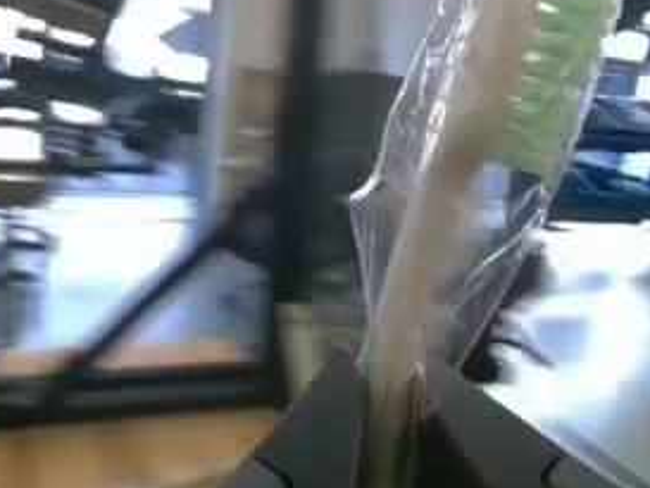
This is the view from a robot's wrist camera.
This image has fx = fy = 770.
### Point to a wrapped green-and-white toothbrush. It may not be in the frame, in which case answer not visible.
(505,72)

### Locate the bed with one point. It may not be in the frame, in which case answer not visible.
not visible

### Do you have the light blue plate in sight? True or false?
False.

